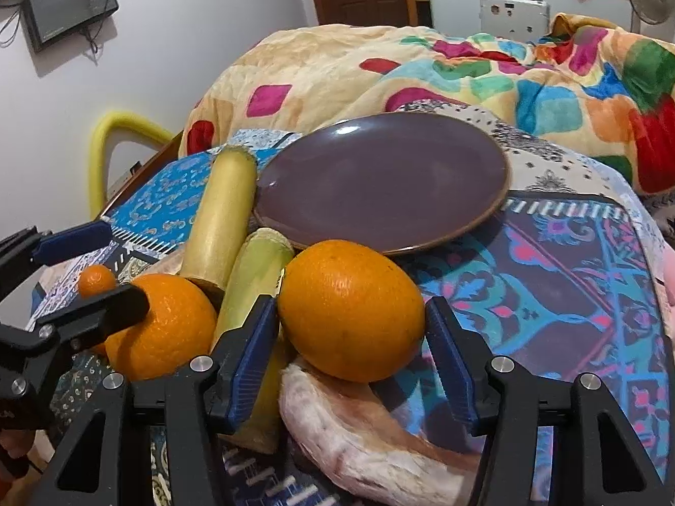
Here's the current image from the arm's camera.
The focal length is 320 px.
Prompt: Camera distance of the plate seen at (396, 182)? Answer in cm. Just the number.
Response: 23.8

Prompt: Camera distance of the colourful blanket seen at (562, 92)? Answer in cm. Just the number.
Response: 40.8

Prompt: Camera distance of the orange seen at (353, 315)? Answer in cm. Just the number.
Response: 10.0

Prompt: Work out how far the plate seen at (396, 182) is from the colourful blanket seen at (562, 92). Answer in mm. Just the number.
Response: 417

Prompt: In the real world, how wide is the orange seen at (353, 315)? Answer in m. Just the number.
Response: 0.054

